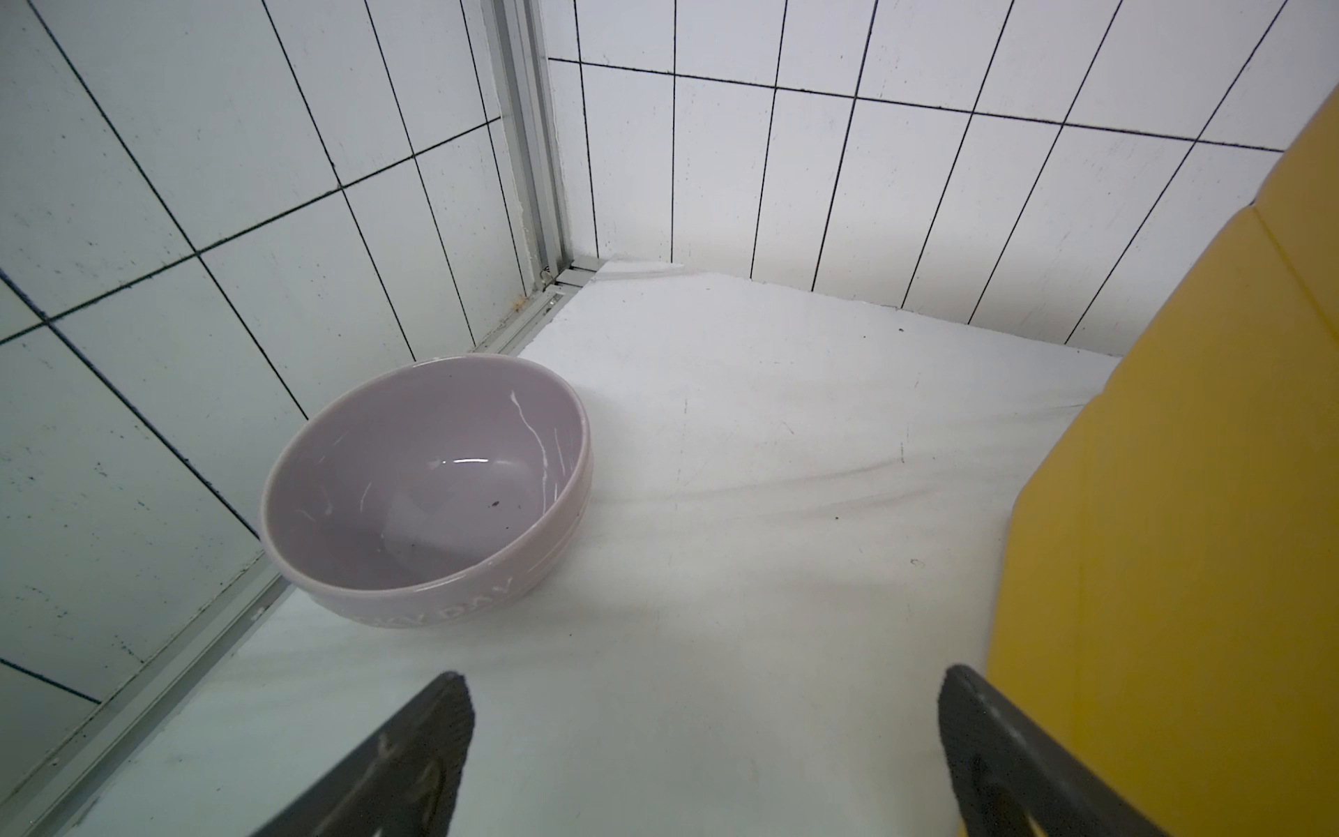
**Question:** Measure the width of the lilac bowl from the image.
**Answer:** About 10.9 cm across.

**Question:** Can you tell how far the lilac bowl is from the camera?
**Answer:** About 21.8 cm from the camera.

